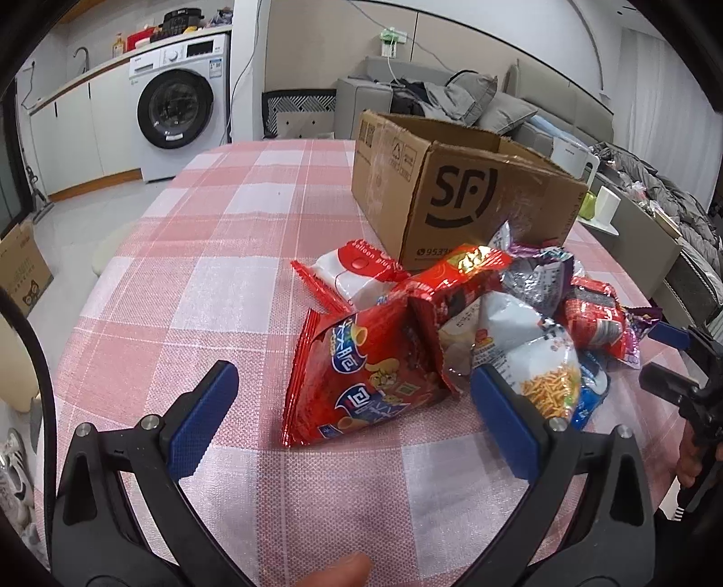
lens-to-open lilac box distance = not in this picture
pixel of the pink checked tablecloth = (235, 253)
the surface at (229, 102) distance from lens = 1.512 metres
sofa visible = yes
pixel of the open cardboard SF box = (457, 190)
